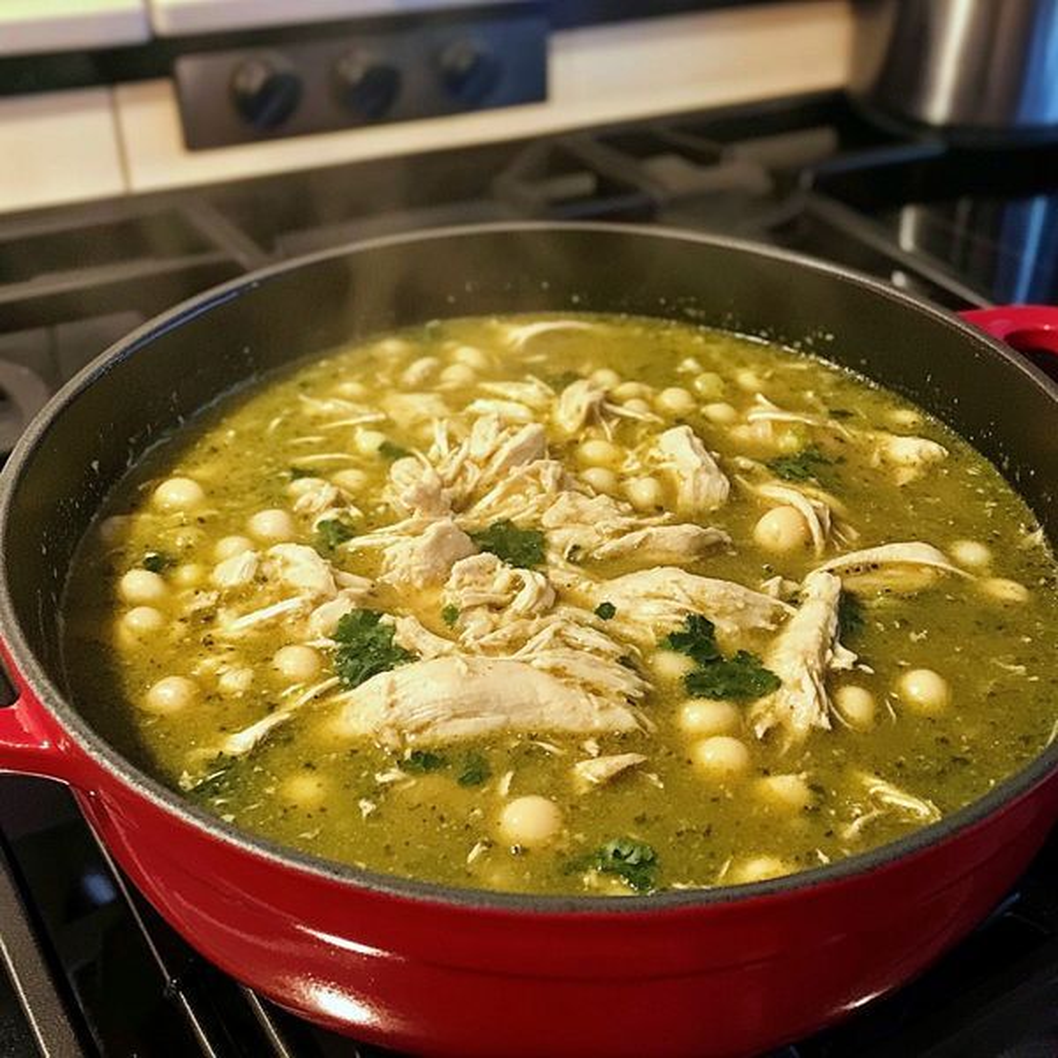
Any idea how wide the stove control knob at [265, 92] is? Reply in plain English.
The breadth of the stove control knob at [265, 92] is about 4.3cm.

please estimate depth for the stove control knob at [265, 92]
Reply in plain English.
From the lens, the stove control knob at [265, 92] is about 121.6cm away.

